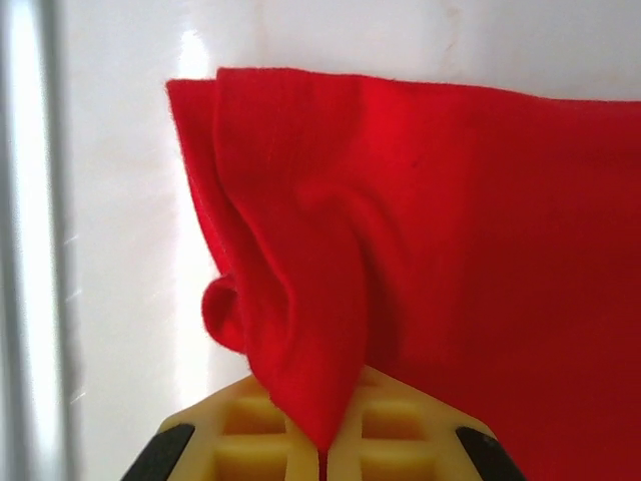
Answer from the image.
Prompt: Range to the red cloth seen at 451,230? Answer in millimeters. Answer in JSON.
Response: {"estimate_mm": 100}

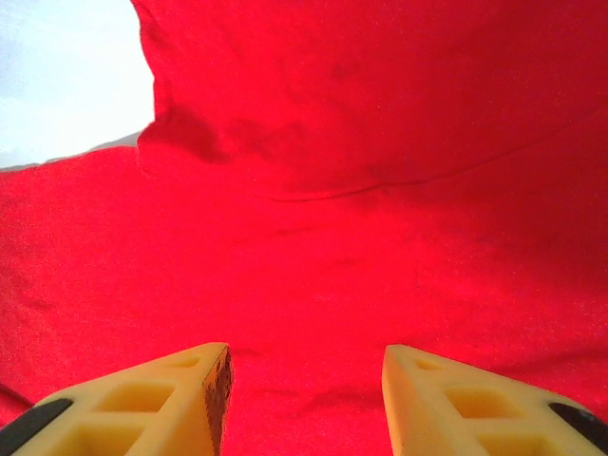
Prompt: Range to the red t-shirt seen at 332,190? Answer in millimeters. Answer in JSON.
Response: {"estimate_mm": 149}

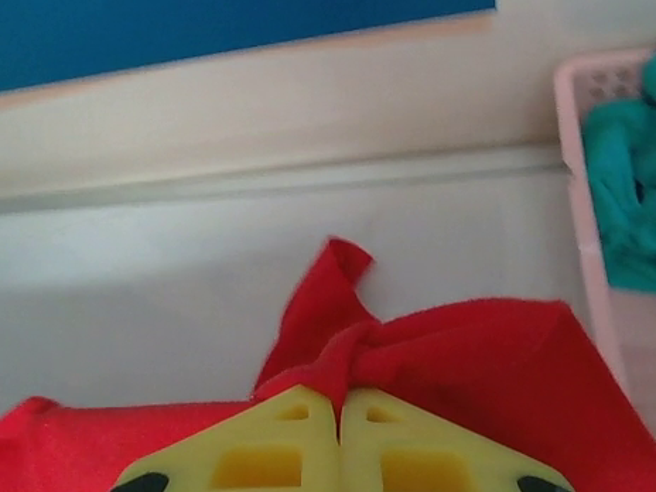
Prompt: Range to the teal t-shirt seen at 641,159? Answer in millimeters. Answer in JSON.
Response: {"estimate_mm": 342}

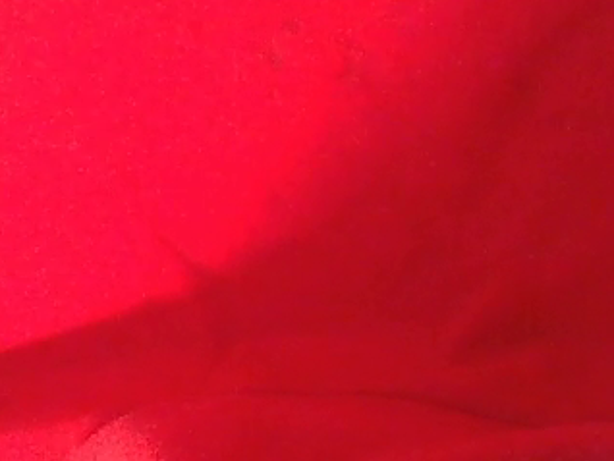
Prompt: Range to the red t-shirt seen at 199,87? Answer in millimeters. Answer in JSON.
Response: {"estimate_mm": 258}

